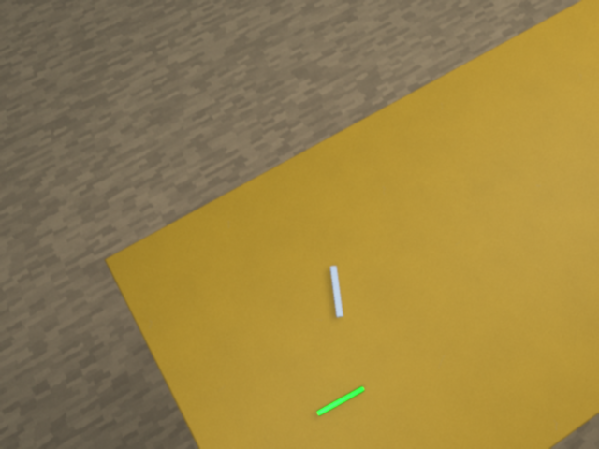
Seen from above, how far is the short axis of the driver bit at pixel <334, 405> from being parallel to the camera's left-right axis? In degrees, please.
about 64°
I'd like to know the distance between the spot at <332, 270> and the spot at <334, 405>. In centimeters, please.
about 18.3 cm
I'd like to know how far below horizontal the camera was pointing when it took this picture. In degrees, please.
about 69°
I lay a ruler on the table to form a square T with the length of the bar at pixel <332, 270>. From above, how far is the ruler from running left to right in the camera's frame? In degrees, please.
about 4°
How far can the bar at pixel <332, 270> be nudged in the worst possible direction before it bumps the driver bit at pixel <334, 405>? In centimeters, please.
about 9.6 cm
